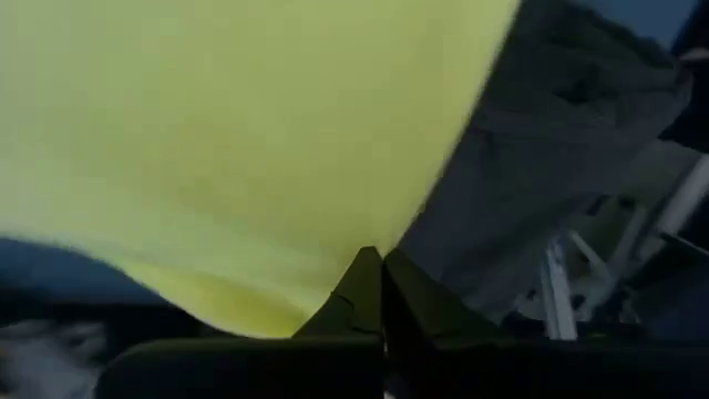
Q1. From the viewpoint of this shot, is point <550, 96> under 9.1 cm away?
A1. no

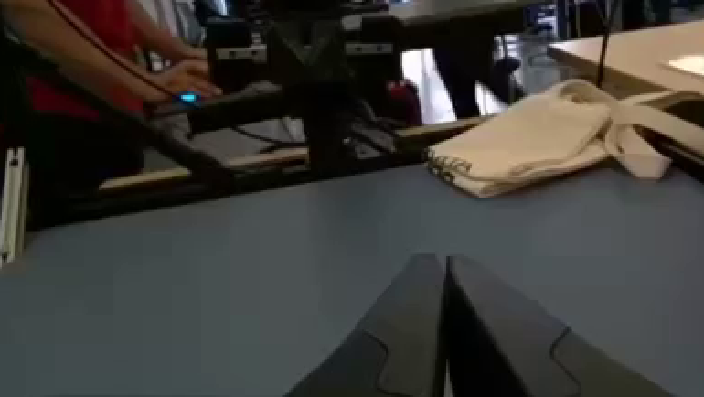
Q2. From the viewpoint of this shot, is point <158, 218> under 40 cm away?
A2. no

